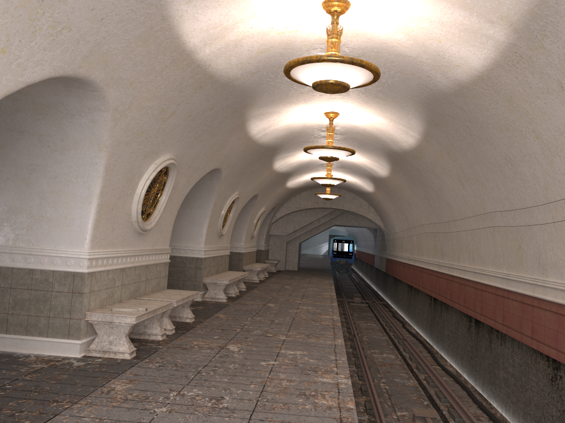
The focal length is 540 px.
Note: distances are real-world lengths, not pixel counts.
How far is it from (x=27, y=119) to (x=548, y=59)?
5.28m

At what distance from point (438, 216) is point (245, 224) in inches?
295

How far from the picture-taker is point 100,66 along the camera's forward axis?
493 cm

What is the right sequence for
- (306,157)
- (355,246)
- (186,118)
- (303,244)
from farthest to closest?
(303,244) → (355,246) → (306,157) → (186,118)

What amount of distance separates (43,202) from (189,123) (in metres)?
2.30

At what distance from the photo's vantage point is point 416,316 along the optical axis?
16720mm

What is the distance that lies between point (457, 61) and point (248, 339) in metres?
4.80

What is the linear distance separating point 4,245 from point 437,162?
744 centimetres

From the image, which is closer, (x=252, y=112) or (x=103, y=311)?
(x=103, y=311)

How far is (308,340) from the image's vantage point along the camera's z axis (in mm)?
8259

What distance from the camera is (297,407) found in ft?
16.2

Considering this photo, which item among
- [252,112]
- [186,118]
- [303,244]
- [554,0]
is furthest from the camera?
[303,244]

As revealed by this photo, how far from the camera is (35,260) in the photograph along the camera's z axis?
6410mm

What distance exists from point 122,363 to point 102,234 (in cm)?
160

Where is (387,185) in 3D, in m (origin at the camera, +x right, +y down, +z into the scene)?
(3.25, -0.81, 16.60)

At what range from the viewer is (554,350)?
255 inches

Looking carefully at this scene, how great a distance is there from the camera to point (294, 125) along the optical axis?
36.8 feet

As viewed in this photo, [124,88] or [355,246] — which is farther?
[355,246]

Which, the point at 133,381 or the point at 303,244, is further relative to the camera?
the point at 303,244

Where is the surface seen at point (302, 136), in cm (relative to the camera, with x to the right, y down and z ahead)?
(47, -174, 1250)

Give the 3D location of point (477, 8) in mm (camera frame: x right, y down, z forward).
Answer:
(1783, -1855, 4884)

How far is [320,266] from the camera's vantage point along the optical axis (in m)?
33.4

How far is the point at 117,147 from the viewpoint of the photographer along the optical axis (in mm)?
6294
